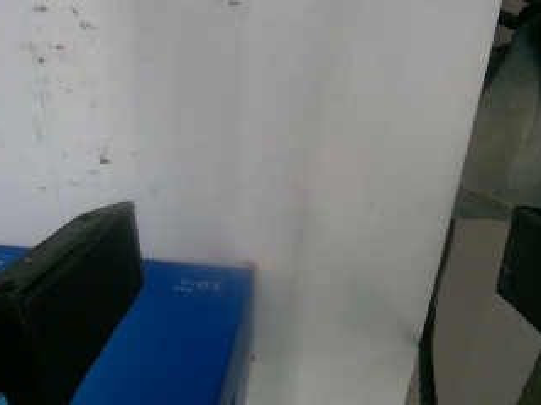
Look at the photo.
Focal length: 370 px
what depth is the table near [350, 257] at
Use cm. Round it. 28 cm, roughly.
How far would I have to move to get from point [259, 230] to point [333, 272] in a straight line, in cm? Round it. Best guess: 7 cm.
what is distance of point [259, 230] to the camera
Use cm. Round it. Approximately 28 cm.
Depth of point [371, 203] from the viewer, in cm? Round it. Around 27 cm.
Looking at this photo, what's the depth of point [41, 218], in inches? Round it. Roughly 12 in from the viewpoint.
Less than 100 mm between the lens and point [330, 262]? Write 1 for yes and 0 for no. 0
